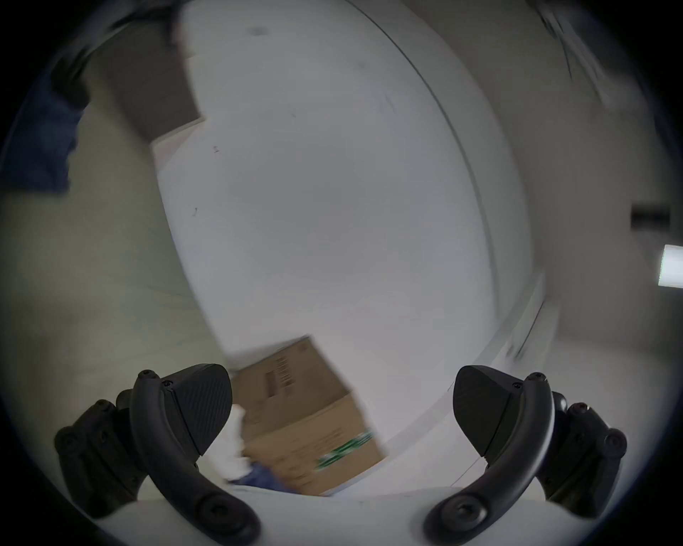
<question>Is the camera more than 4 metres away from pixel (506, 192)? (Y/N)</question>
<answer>N</answer>
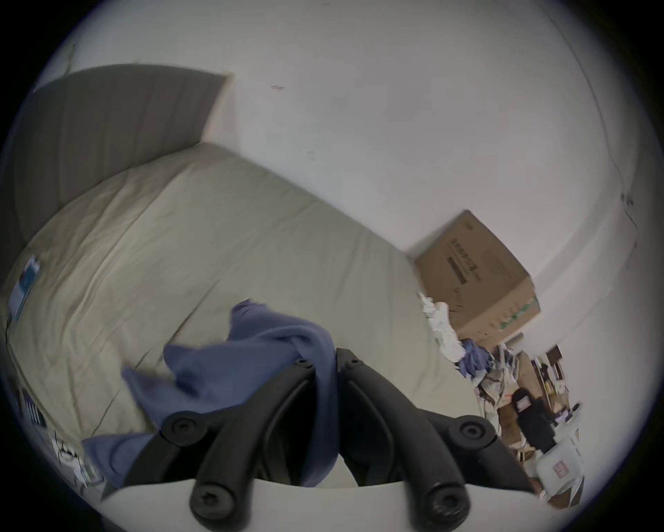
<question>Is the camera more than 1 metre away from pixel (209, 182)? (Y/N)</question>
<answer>N</answer>
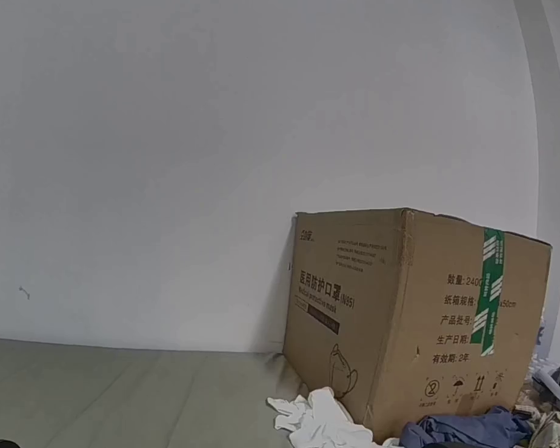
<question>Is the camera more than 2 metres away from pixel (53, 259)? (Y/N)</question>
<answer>N</answer>
